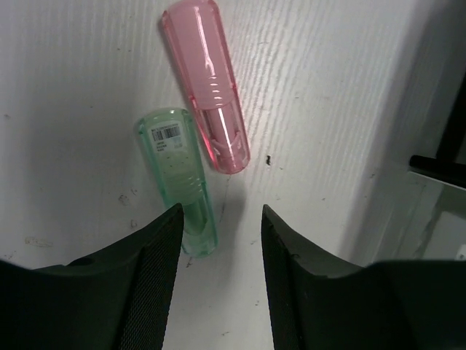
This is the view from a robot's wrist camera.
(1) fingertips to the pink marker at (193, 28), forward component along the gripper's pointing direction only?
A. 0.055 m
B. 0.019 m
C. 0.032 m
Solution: A. 0.055 m
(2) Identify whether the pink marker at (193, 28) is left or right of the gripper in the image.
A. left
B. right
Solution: A. left
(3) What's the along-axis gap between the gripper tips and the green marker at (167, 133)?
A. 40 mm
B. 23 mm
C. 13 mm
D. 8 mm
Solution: B. 23 mm
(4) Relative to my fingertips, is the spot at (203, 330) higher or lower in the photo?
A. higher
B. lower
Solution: B. lower
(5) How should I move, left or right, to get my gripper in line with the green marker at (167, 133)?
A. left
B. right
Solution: A. left
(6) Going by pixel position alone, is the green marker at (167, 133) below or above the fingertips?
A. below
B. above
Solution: B. above
